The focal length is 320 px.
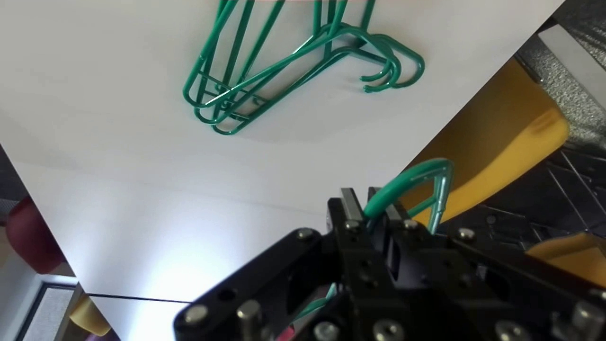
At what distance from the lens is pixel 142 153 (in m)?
0.610

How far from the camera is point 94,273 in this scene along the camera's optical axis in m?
1.106

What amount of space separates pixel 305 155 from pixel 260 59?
21.9cm

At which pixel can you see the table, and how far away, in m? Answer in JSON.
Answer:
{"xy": [353, 139], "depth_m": 0.582}

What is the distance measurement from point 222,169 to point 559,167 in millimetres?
1998

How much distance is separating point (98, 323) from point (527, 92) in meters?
1.994

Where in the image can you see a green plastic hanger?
[403, 182]

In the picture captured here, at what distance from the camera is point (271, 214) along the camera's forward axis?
0.788 metres

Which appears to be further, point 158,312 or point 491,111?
point 158,312

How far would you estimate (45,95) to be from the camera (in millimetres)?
502

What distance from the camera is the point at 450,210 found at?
75.7 cm

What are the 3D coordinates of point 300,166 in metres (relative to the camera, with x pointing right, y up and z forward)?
(0.004, 0.006, 0.643)

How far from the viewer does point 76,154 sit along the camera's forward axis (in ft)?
2.006

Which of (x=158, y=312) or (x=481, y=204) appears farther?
(x=481, y=204)

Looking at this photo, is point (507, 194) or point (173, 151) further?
point (507, 194)

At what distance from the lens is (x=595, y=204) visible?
6.722ft

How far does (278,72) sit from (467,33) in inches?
9.95

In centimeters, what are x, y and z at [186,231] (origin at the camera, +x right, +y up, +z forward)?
(-29.4, -16.2, 85.6)

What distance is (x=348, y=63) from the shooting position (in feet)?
1.499
